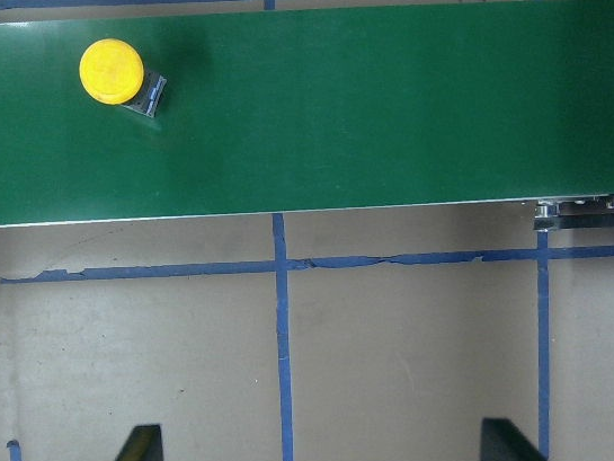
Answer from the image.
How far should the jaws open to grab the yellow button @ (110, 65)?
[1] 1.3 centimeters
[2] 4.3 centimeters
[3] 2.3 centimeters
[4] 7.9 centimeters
[2] 4.3 centimeters
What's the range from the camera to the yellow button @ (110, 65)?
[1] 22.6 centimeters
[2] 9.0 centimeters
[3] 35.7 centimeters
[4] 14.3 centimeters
[3] 35.7 centimeters
